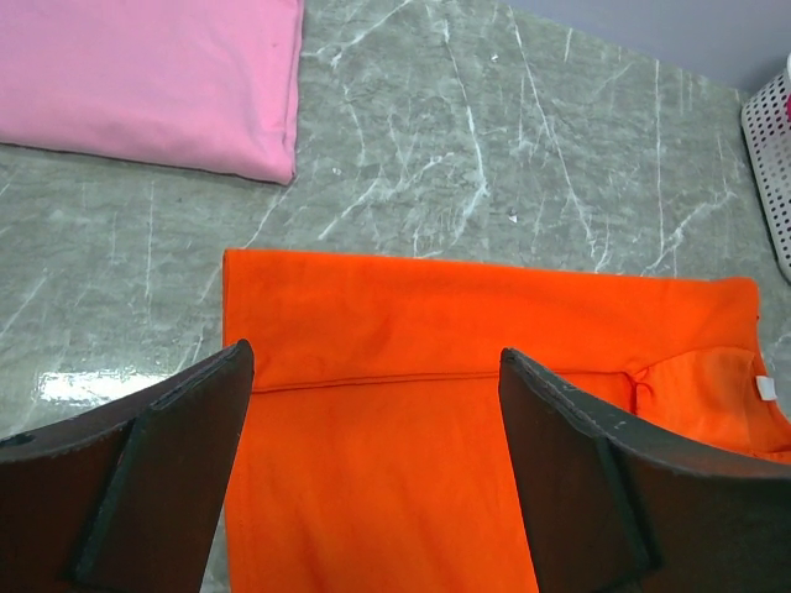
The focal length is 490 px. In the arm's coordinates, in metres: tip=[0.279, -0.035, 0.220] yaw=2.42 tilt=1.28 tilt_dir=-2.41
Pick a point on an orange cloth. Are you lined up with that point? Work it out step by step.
Orange cloth: at (372, 481)
Where the gripper would land, going straight down: (273, 426)
Gap right in the picture ≈ 0.072 m
Gap up in the picture ≈ -0.032 m
Picture right, in the arm's axes = (cos(yaw), sin(yaw)) = (cos(2.42), sin(2.42)) = (-0.751, 0.661)
Picture up, in the arm's axes = (-sin(yaw), cos(yaw)) = (-0.661, -0.751)
Move = gap right × picture right + gap up × picture up = 0.072 × (-0.751, 0.661) + (-0.032) × (-0.661, -0.751) = (-0.033, 0.072) m
Target = tip + move = (0.279, -0.035) + (-0.033, 0.072) = (0.246, 0.037) m
Distance to move = √((-0.033)² + 0.072²) = 0.079 m
Lined up (within 0.02 m)? 0.079 ≥ 0.02, so no
